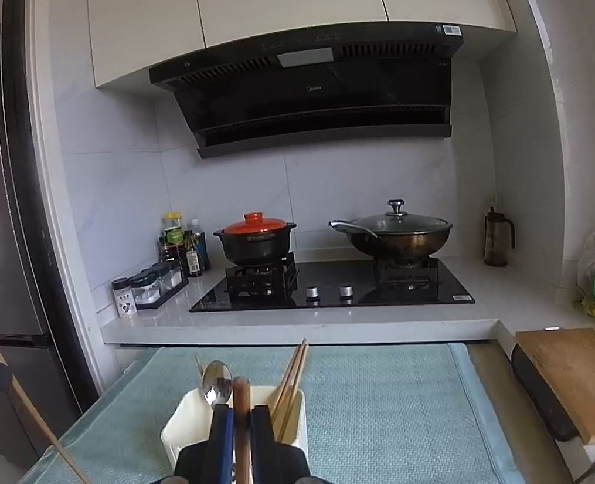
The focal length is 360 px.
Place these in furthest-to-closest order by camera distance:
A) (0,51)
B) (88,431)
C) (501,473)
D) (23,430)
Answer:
(23,430), (0,51), (88,431), (501,473)

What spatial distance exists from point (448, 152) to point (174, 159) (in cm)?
103.9

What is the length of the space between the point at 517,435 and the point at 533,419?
60mm

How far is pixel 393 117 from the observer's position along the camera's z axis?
113.7cm

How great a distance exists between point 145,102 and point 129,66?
334 millimetres

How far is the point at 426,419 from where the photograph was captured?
51.7 cm

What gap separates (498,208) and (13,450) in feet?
7.672

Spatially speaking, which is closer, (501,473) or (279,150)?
(501,473)

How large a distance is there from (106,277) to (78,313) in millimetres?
156

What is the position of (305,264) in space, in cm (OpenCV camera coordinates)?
(2.7, 7.9, 129.7)

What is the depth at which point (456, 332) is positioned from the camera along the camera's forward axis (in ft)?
2.407

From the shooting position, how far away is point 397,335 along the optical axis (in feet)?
2.482

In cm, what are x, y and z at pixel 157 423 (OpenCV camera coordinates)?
(-24.7, 32.0, 54.8)

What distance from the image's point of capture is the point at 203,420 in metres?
0.431

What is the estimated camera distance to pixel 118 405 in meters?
0.601

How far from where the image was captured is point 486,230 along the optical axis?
1138 mm

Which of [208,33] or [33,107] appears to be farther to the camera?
[208,33]

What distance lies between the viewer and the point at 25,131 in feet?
2.344

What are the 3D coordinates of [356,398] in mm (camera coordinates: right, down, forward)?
(111, 271, 590)

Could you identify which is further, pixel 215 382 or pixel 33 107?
pixel 33 107

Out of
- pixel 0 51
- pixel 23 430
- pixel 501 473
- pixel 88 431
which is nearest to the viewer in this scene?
pixel 501 473

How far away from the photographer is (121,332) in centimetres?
87.5

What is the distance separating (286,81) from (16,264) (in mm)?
990
